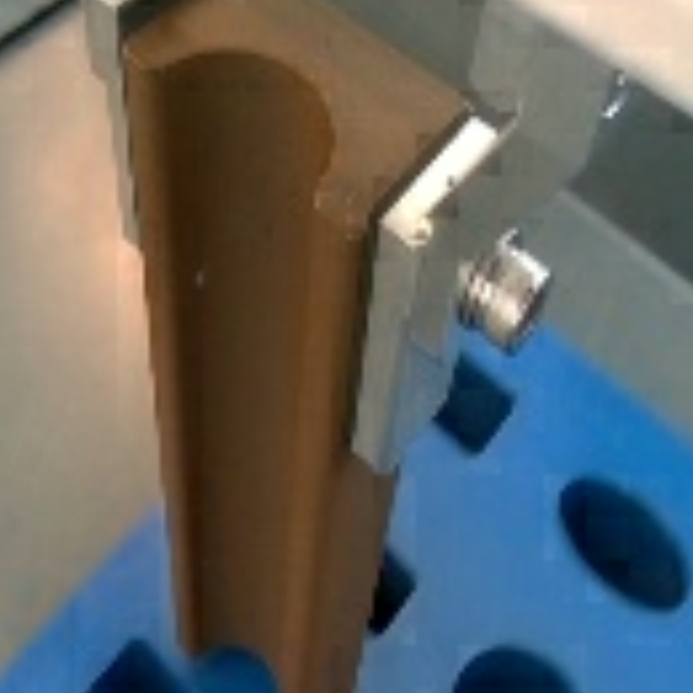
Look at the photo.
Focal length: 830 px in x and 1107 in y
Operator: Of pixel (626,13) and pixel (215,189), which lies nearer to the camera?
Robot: pixel (626,13)
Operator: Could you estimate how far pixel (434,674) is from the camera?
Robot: 0.248 meters
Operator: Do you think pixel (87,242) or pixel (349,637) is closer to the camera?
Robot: pixel (349,637)
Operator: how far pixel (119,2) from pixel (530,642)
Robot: 0.192 meters
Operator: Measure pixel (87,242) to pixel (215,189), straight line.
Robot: 0.270 meters
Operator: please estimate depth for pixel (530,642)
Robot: 0.257 meters
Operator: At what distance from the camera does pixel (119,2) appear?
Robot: 0.124 meters
